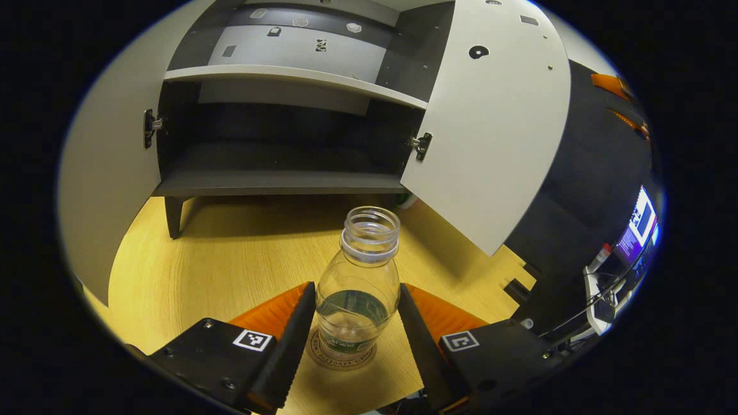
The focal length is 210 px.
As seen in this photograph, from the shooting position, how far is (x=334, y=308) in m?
0.110

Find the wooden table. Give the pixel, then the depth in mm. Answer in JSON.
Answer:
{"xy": [218, 269], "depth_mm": 231}

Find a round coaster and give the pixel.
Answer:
(331, 363)

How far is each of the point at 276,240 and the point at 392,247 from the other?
11.09 inches

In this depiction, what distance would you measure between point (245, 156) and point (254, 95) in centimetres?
19.2

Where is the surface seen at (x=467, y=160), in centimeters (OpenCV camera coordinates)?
(14.6, -7.7, 26.9)

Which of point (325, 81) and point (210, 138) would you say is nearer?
point (325, 81)

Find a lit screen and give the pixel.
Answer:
[642,218]

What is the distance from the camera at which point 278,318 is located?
0.088 metres

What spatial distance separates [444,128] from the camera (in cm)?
29.6

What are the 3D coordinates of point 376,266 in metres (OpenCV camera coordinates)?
(0.005, 0.037, 0.109)

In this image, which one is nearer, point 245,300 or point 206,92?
point 245,300

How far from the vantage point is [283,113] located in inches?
16.22

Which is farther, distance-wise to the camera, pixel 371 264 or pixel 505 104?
pixel 505 104

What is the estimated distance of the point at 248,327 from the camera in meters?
0.072

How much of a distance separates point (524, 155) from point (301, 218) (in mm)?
403

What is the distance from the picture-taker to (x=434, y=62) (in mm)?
308

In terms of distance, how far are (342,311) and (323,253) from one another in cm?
23.2

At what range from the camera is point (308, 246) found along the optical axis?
33.6 cm

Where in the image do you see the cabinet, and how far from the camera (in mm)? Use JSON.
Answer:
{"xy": [282, 183], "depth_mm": 273}

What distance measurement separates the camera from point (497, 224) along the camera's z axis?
0.234 meters
